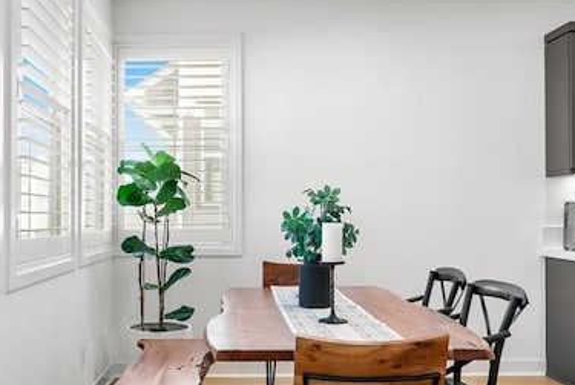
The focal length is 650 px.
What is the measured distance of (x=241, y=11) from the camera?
4804 mm

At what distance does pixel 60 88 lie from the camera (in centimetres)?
325

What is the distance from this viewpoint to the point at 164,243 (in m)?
4.53

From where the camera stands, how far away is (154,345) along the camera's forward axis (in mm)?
3222

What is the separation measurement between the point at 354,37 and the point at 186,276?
212 cm

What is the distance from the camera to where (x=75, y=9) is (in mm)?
3560

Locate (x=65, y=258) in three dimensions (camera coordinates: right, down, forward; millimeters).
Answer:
(-1151, 341, 3274)

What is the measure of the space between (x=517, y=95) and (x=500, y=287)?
2514 millimetres

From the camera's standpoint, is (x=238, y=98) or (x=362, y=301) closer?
(x=362, y=301)

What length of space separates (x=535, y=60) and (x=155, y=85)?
9.11 ft

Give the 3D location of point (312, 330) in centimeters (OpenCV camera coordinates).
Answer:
(9, 49, 232)

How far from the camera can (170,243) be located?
4.71m

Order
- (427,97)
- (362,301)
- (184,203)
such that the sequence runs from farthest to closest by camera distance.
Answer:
1. (427,97)
2. (184,203)
3. (362,301)

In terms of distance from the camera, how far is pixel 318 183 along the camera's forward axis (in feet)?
15.8

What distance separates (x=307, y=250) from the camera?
2.68 metres

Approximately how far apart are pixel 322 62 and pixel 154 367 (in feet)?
9.19

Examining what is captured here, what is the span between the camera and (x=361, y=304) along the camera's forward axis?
119 inches

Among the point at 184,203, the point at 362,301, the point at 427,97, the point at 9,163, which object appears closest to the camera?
the point at 9,163

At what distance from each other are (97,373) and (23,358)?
1.58 m

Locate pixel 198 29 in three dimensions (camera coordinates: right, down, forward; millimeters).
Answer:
(-653, -1182, 4769)

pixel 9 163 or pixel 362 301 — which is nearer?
pixel 9 163

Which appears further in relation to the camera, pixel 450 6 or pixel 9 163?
pixel 450 6

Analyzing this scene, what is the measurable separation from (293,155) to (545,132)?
1837mm
